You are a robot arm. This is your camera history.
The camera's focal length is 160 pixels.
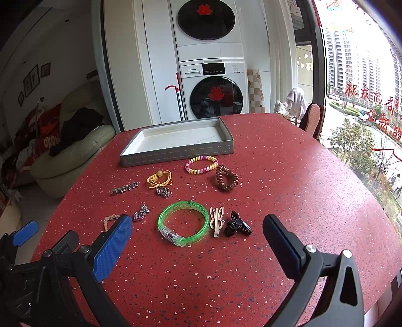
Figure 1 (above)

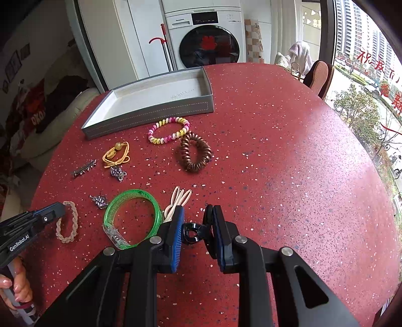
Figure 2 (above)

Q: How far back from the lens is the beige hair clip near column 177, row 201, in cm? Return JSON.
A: {"result_cm": 17.3}
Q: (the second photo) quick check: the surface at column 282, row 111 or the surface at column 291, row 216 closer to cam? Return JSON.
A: {"result": "surface at column 291, row 216"}
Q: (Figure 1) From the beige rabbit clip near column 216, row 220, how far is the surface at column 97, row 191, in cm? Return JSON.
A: {"result_cm": 28.6}
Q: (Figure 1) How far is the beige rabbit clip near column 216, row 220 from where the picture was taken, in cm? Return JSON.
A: {"result_cm": 21.6}
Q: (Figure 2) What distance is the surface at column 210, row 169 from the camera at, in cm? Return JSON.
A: {"result_cm": 19.4}
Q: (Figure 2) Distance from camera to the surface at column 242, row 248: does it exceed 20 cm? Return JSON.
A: {"result": false}
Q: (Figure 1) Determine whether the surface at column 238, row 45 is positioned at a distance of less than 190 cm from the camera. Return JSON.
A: {"result": true}
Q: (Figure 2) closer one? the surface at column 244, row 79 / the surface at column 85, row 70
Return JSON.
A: {"result": "surface at column 244, row 79"}
